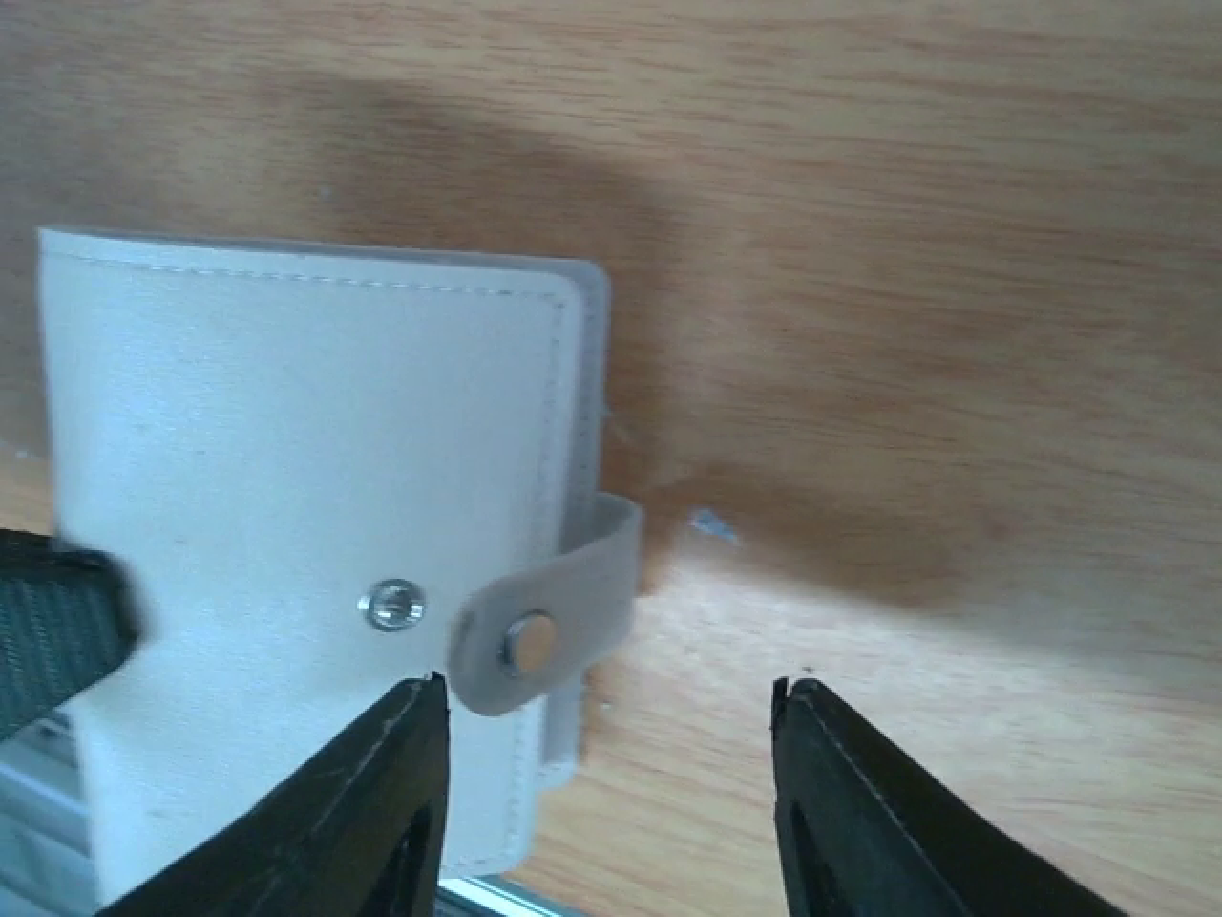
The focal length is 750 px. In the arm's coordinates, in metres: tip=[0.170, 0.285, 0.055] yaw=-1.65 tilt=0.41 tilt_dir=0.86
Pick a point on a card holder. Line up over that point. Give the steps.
Card holder: pixel (329, 447)
Going straight down, the gripper lands at: (695, 587)
Error right in the picture: about -0.043 m
Error up in the picture: about 0.032 m
Picture right, in the arm's axes = (cos(yaw), sin(yaw)) = (cos(-1.65), sin(-1.65)) = (-0.079, -0.997)
Picture up, in the arm's axes = (-sin(yaw), cos(yaw)) = (0.997, -0.079)
Move = error right * picture right + error up * picture up = -0.043 * (-0.079, -0.997) + 0.032 * (0.997, -0.079) = (0.035, 0.040) m
New position = tip + move = (0.170, 0.285) + (0.035, 0.040) = (0.205, 0.325) m
Length of the move = sqrt(0.035^2 + 0.040^2) = 0.053 m
Lined up to begin with (within 0.02 m)? 0.053 >= 0.02, so no
